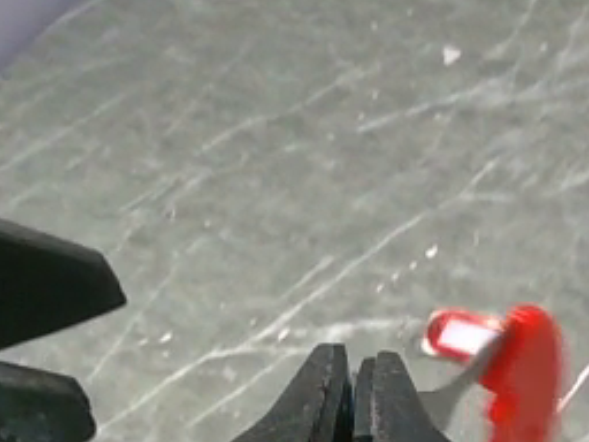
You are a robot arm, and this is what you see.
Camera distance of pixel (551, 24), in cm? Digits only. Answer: 49.7
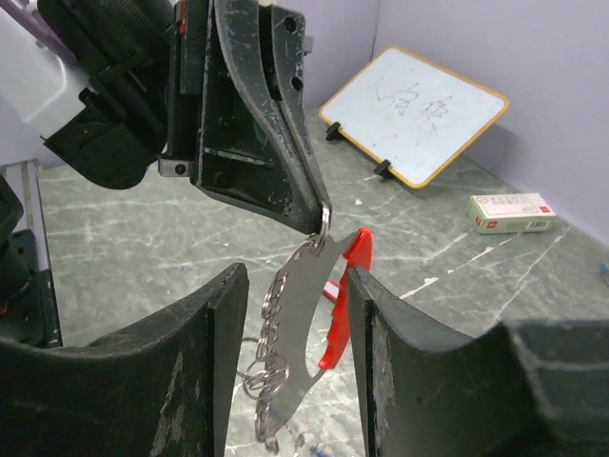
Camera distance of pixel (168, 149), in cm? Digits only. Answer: 20.4
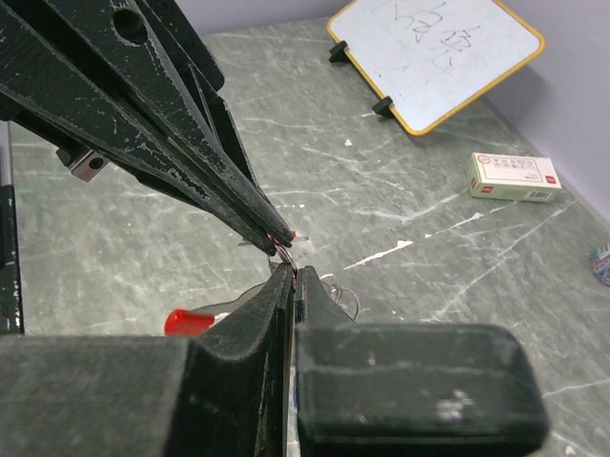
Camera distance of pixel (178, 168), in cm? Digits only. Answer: 11.7
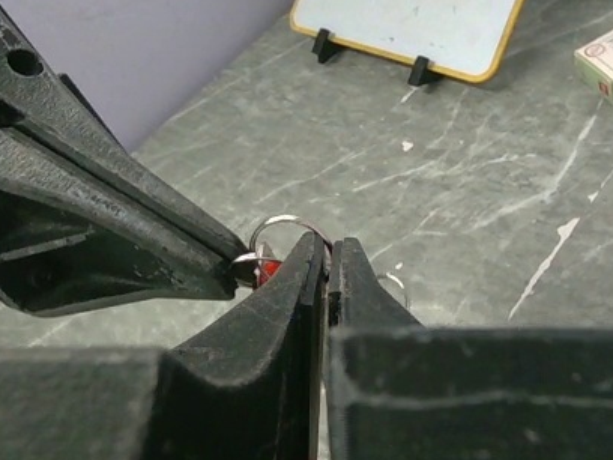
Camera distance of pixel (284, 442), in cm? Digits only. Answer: 6.3
